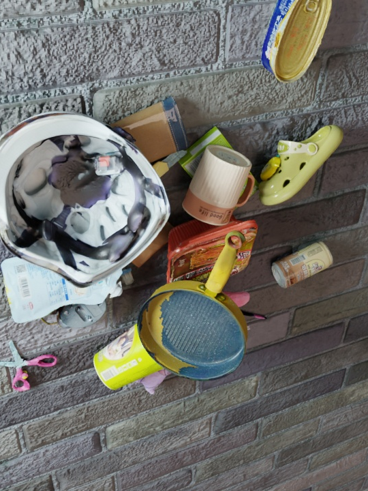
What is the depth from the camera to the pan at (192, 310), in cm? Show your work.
Edge pixels: (227, 233), (227, 373)
Physical size parallel to the image plane: about 23.3 cm
Size in the image = 373 - 233 = 140 px
Focal length: about 630 px
Distance from the camera = focal length * physical size / size in the image = 630 * 23.3 / 140 = 104.8 cm
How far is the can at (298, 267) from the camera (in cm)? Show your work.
Edge pixels: (274, 277), (330, 251)
Physical size parallel to the image plane: about 12.7 cm
Size in the image = sqrt((330 - 274)^2 + (277 - 251)^2) = 62 px
Distance from the camera = focal length * physical size / size in the image = 630 * 12.7 / 62 = 129.0 cm
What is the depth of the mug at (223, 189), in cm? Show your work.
Edge pixels: (237, 151), (205, 223)
Physical size parallel to the image plane: about 12.8 cm
Size in the image = sqrt((237 - 205)^2 + (223 - 151)^2) = 79 px
Distance from the camera = focal length * physical size / size in the image = 630 * 12.8 / 79 = 102.1 cm
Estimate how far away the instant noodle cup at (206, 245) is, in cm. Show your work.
Edge pixels: (167, 250), (252, 250)
Physical size parallel to the image plane: about 14.9 cm
Size in the image = 252 - 167 = 85 px
Distance from the camera = focal length * physical size / size in the image = 630 * 14.9 / 85 = 110.4 cm
